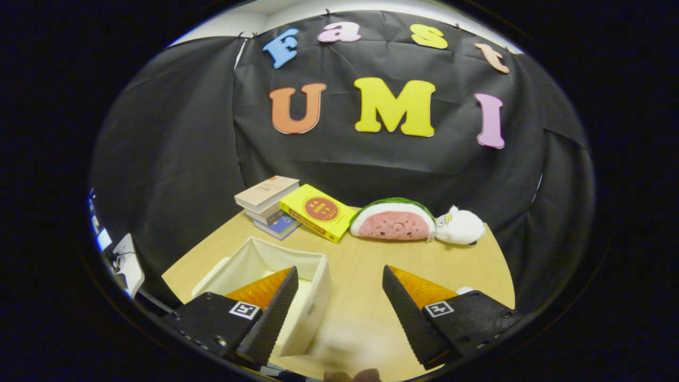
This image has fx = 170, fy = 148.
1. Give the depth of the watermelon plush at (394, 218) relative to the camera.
52.2 cm
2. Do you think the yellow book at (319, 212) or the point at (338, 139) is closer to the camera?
the yellow book at (319, 212)
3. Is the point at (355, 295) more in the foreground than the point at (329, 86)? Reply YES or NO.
YES
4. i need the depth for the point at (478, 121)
52.5 cm
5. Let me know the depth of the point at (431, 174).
70.7 cm
